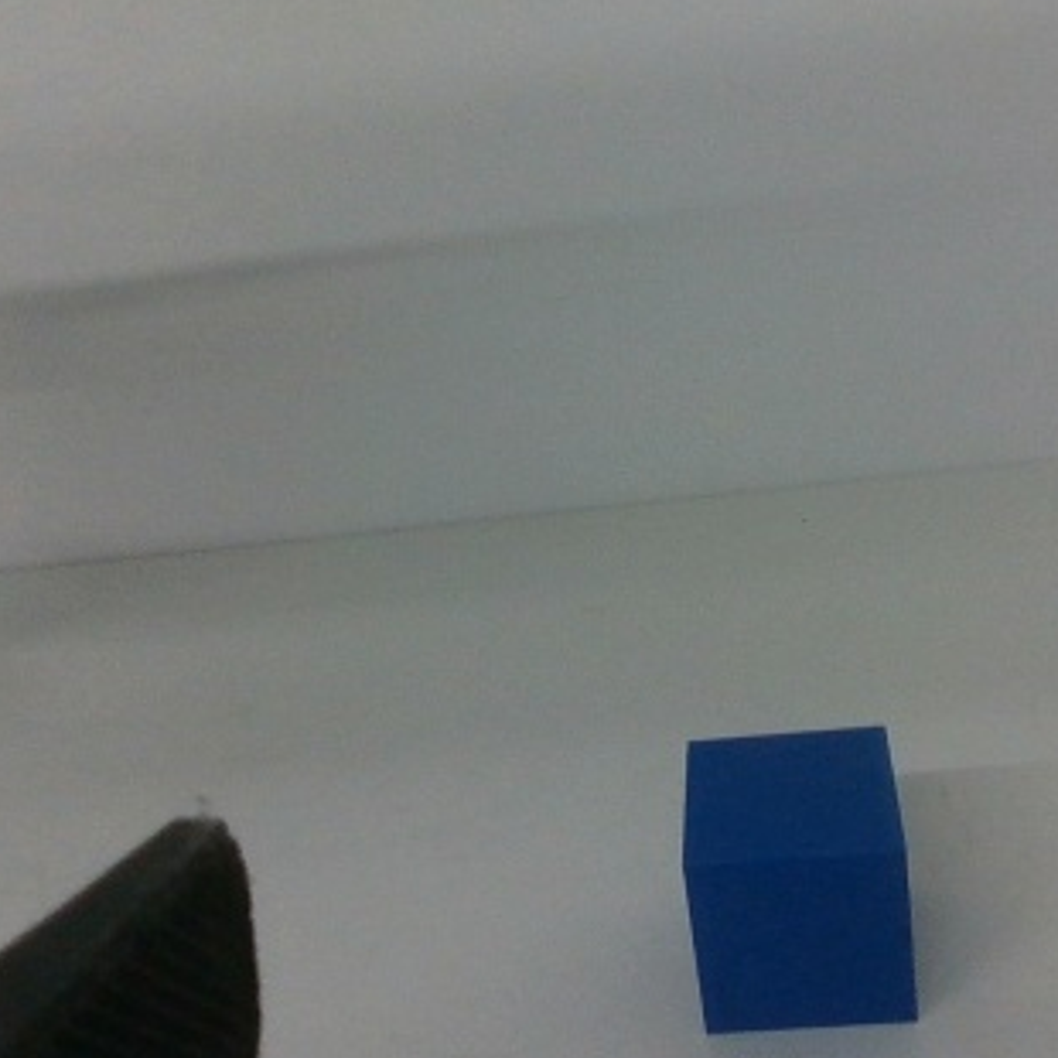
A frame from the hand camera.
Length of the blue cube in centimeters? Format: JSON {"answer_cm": 6.7}
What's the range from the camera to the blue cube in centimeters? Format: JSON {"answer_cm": 33.9}
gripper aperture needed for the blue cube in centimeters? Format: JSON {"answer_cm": 4.8}
